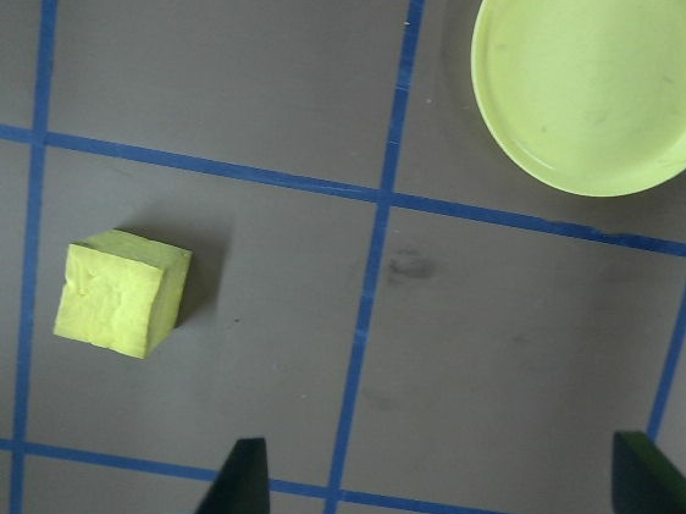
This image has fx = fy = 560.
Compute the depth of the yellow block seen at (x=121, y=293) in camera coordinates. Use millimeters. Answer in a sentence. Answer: In camera coordinates, the yellow block seen at (x=121, y=293) has a depth of 354 millimeters.
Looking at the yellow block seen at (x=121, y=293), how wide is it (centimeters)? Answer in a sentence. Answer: A gripper closing on the yellow block seen at (x=121, y=293) needs an opening of about 7.9 centimeters.
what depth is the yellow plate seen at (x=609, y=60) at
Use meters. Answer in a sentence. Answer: The z-distance from the camera to the yellow plate seen at (x=609, y=60) is 0.388 meters.
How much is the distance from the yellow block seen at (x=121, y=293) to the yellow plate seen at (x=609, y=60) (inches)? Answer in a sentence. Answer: Measured point to point, the yellow block seen at (x=121, y=293) and the yellow plate seen at (x=609, y=60) are 14.1 inches apart.
